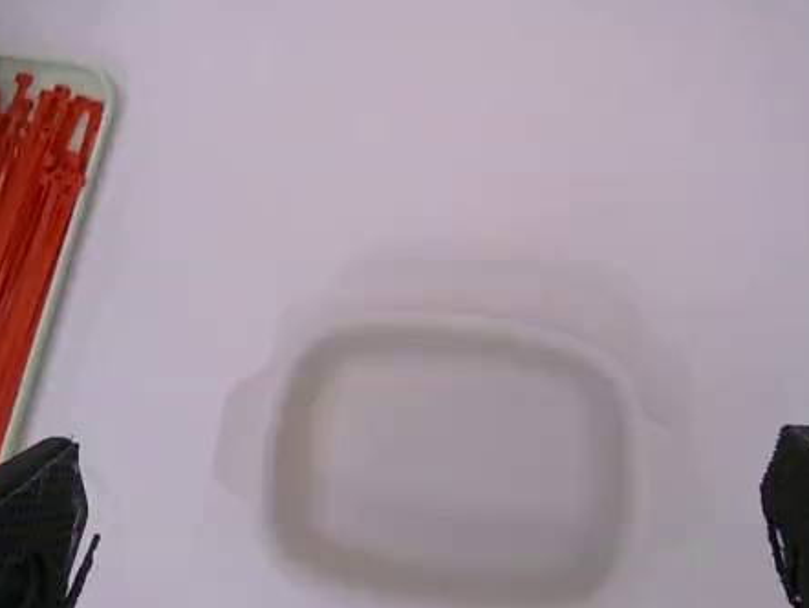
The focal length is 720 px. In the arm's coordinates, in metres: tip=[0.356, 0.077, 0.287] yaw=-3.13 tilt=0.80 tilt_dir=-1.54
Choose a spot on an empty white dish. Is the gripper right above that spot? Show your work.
Empty white dish: pixel (460, 447)
Where the gripper would land: (443, 471)
Offset right in the image ≈ 0.009 m
Offset up in the image ≈ 0.013 m
Image right, in the arm's axes = (cos(yaw), sin(yaw)) = (cos(-3.13), sin(-3.13)) = (-1.000, -0.012)
Image up, in the arm's axes = (-sin(yaw), cos(yaw)) = (0.012, -1.000)
Move = offset right × image right + offset up × image up = 0.009 × (-1.000, -0.012) + 0.013 × (0.012, -1.000) = (-0.009, -0.013) m
Goal = tip + move = (0.356, 0.077) + (-0.009, -0.013) = (0.347, 0.064) m
Distance to move = √((-0.009)² + (-0.013)²) = 0.016 m
Lined up (within 0.02 m)? 0.016 < 0.02, so yes
